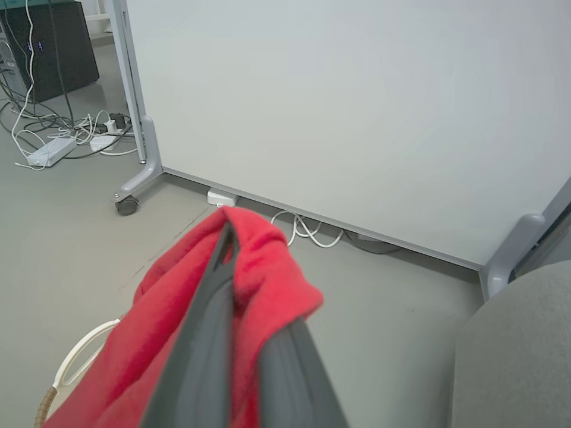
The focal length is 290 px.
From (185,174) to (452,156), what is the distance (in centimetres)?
68.7

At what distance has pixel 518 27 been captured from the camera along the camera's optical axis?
446 mm

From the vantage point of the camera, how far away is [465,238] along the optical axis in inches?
26.50

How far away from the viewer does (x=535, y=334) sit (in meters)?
0.334

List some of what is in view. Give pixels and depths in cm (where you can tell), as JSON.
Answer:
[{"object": "cloth", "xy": [262, 279]}, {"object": "dark computer tower", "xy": [46, 47], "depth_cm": 128.2}]

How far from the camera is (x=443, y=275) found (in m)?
0.766

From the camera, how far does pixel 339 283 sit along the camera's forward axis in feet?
2.334

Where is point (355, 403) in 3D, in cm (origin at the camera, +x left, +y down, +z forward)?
(-12.0, 32.8, 51.3)

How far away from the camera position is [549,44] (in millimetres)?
446

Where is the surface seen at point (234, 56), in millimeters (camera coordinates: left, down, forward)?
(109, -340, 609)

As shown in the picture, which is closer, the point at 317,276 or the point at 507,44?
the point at 507,44

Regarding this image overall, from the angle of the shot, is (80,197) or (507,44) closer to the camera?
(507,44)

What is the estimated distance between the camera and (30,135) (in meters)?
1.110

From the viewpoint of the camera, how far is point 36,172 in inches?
36.03

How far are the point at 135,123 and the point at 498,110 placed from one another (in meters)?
0.983

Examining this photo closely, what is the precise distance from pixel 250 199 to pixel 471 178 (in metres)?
0.566

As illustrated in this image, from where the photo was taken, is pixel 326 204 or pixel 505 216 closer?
pixel 505 216

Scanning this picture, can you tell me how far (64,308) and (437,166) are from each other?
2.707ft
